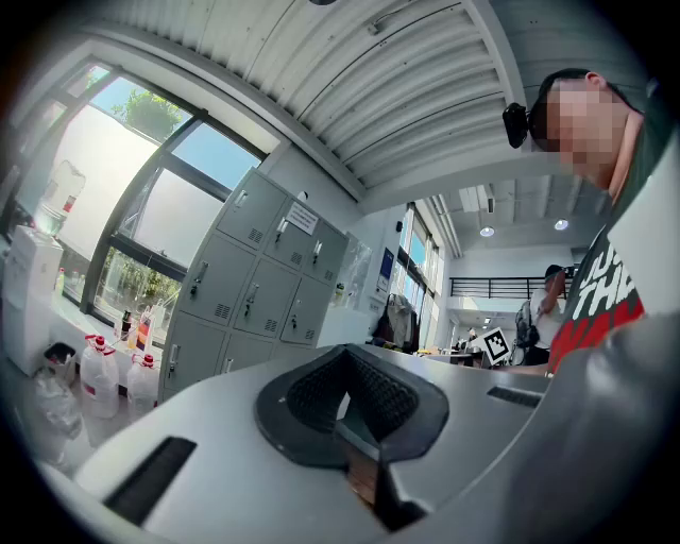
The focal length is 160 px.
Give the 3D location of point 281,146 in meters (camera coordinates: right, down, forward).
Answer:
(-0.629, -1.267, 1.357)

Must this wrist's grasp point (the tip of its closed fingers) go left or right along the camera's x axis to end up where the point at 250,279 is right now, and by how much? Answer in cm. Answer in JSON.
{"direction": "left", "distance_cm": 52.5}

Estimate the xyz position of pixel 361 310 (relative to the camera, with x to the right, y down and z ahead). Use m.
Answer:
(0.281, 0.601, 2.243)

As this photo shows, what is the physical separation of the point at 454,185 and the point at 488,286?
19.419 ft

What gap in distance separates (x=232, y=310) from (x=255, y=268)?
0.270 m

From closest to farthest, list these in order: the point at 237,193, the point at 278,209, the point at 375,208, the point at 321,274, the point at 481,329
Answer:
the point at 237,193, the point at 278,209, the point at 321,274, the point at 375,208, the point at 481,329

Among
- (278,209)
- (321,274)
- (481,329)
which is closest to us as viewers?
(278,209)

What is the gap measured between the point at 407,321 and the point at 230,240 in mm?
2799

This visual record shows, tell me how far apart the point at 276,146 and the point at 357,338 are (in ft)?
6.975

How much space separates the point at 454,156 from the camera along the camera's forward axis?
4.039 feet

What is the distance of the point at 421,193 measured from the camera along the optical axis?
5.197 ft

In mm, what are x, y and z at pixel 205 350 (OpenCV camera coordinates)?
(-714, 426, 636)

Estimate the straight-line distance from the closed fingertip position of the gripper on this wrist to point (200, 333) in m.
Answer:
0.939

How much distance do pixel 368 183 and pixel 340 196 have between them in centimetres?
44.3

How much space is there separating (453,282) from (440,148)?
6.216 meters

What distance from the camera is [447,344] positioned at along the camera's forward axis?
17.625 ft

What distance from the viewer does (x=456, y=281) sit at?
5849 mm

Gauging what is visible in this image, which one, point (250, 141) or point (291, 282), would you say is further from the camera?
point (250, 141)

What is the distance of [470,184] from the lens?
1.224 meters

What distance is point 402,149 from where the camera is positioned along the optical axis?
141.1 centimetres

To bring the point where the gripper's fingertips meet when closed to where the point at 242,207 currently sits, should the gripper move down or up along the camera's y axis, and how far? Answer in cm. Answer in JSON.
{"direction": "up", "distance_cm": 40.3}

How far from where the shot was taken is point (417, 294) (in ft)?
14.026

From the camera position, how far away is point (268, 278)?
2.965 ft

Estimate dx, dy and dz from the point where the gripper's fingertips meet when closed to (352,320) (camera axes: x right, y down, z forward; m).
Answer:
(0.079, 0.391, 1.232)

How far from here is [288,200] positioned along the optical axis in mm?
994

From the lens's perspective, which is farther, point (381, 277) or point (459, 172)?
point (381, 277)

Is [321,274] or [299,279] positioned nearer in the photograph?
[299,279]
